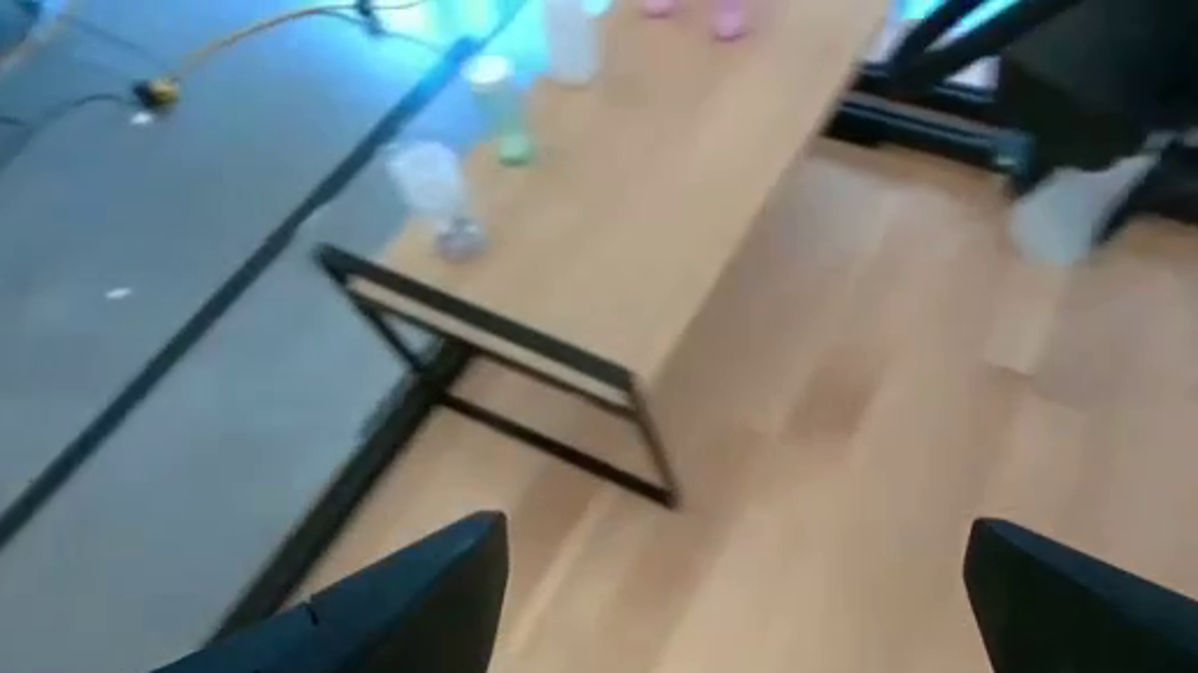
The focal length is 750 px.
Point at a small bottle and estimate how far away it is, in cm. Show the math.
Position in the image: (491, 70)
Endpoints: (482, 55), (526, 160)
Apparent size = √((526 − 482)² + (160 − 55)²) = 114 px
Actual size ≈ 6.6 cm
Depth = focal length × actual size / apparent size = 750 × 6.6 / 114 = 43.4 cm
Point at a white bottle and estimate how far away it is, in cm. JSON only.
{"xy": [574, 35], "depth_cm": 48.4}
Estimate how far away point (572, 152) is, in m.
0.48
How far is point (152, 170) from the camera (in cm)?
210.1
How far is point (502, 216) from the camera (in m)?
0.45
